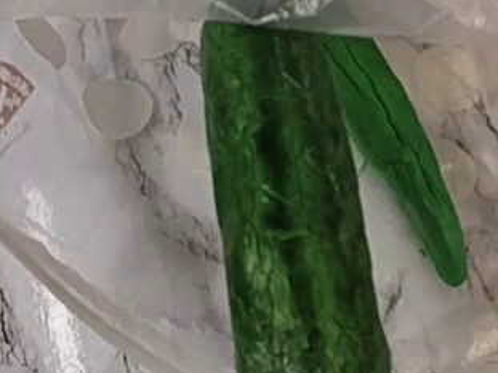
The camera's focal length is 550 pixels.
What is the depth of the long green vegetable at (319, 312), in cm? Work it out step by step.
Physical span ≈ 2.4 cm
Edges: (232, 324), (377, 305)
Span in pixels = sqrt((377 - 232)^2 + (324 - 305)^2) = 146 px
Distance = focal length * physical span / span in pixels = 550 * 2.4 / 146 = 9.0 cm
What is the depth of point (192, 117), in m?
0.209
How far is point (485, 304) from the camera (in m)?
0.184
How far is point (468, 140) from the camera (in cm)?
20.2
